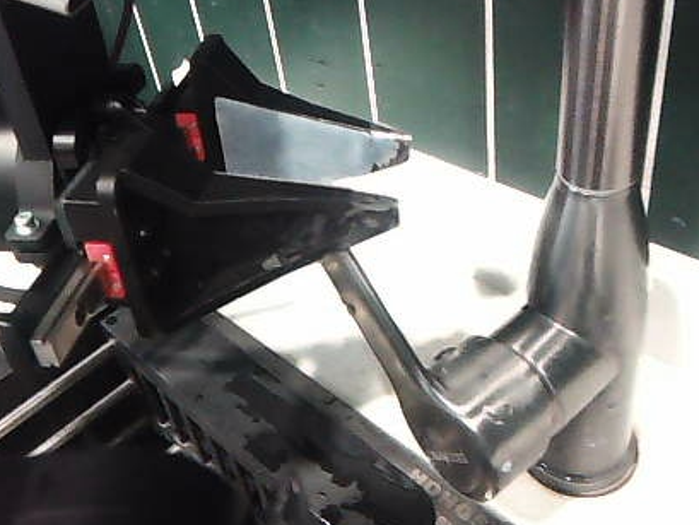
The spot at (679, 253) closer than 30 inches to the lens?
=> Yes
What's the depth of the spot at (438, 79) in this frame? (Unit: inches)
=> 14.8 inches
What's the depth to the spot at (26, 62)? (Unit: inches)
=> 8.9 inches
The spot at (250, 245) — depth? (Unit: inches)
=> 10.0 inches
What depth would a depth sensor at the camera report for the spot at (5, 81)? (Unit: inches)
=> 9.0 inches
